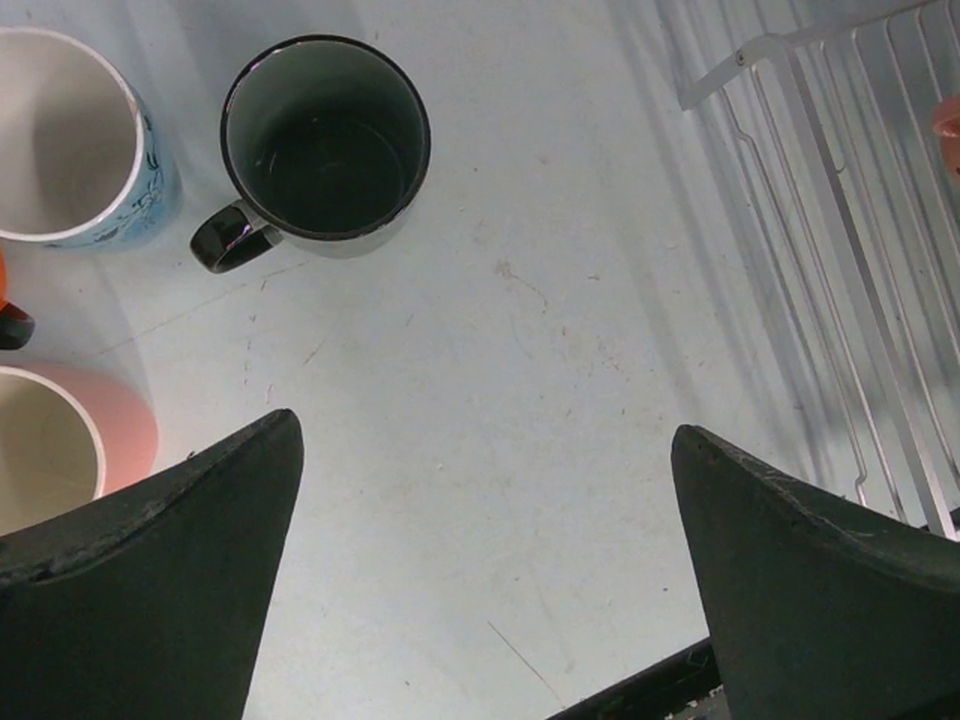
Sweeping the pink-handled mug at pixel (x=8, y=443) farther from the dark cup: fingers go on which side of the pink-handled mug, left or right, in the camera view? -> right
Someone sharing the camera's viewpoint is told to glance toward the dark cup. With 12 o'clock straight ahead, should they glance nearer 3 o'clock or 9 o'clock? -> 9 o'clock
If you slide a sheet of paper up over the printed photo from its bottom edge, which of the pink-handled mug or the dark cup gets hidden first? -> the pink-handled mug
